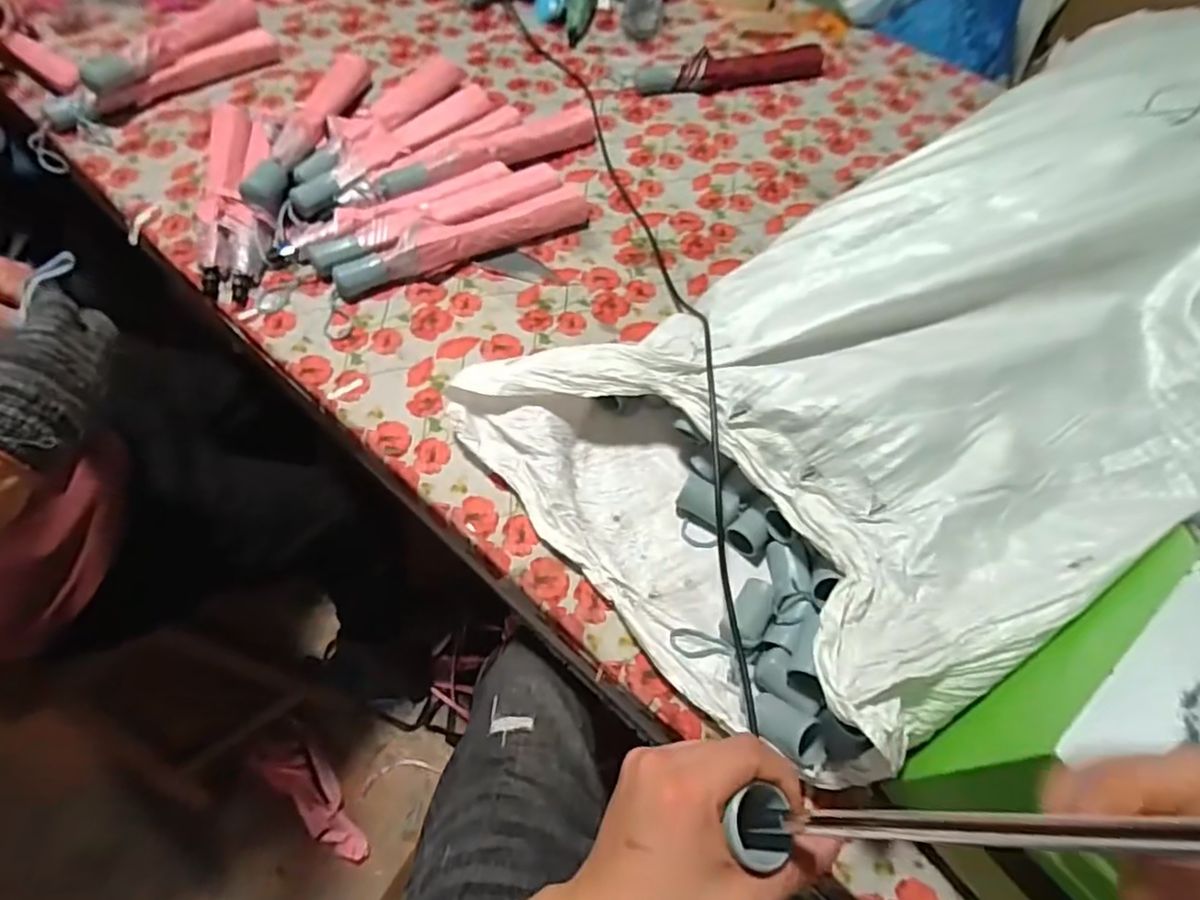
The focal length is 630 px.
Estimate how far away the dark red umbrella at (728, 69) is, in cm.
106.8
